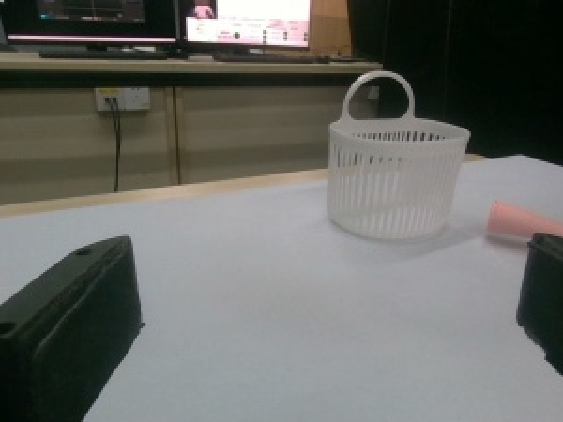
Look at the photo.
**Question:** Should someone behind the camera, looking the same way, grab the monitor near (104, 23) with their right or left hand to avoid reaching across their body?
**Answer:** left

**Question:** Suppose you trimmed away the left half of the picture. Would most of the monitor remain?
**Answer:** no

